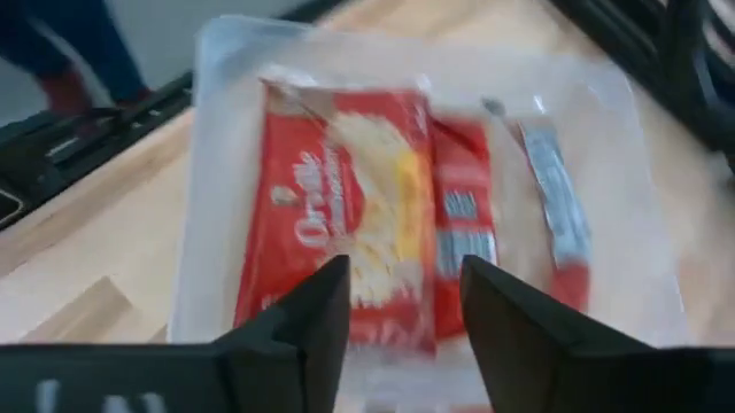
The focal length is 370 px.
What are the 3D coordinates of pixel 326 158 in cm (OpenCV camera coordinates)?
(-2.4, -2.8, 21.2)

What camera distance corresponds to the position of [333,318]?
82mm

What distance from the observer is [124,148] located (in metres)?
0.23

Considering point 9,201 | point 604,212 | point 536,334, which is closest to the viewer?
point 536,334

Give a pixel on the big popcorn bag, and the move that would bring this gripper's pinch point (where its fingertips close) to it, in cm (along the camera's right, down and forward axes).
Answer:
(339, 218), offset (-2.6, -1.3, 9.4)

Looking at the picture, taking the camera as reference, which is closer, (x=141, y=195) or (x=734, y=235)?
(x=141, y=195)

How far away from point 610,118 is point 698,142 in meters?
0.10

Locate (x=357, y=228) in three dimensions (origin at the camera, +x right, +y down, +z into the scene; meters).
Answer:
(-0.006, 0.011, 0.203)

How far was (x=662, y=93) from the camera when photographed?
1.070ft

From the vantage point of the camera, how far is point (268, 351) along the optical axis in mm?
56

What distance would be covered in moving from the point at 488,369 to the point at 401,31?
26.8 centimetres

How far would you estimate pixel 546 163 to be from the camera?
0.912 feet

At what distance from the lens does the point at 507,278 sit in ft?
0.29

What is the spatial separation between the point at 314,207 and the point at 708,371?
0.18m

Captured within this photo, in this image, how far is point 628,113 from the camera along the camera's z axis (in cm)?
32.3

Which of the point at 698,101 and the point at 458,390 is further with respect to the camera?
the point at 698,101

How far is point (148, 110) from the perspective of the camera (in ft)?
0.78

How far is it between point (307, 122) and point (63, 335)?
18.0 centimetres
